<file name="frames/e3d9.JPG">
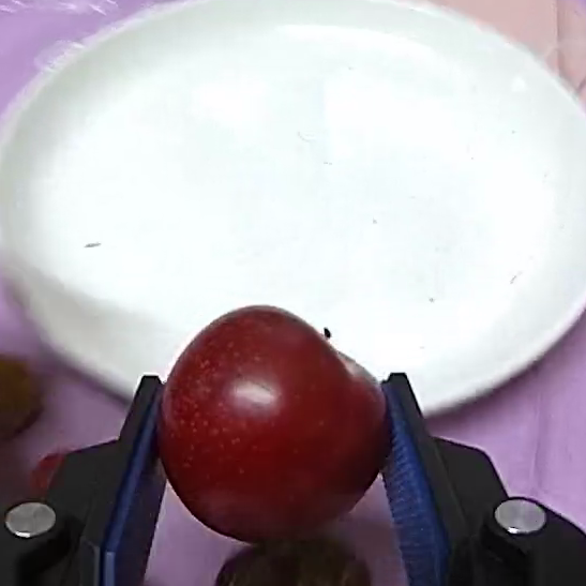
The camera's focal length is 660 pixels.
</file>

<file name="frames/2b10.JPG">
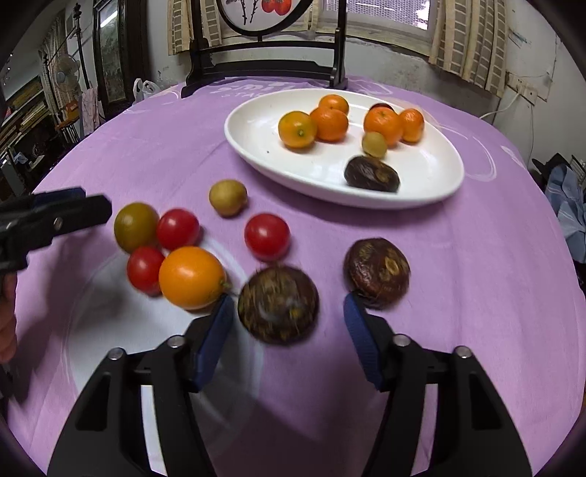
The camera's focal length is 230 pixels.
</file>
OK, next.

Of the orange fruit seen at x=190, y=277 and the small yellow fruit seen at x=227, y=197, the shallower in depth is the orange fruit.
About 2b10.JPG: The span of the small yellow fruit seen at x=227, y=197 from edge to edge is 2.7 centimetres.
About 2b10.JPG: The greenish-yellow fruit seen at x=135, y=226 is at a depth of 12.3 centimetres.
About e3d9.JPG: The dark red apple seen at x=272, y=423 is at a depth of 9.4 centimetres.
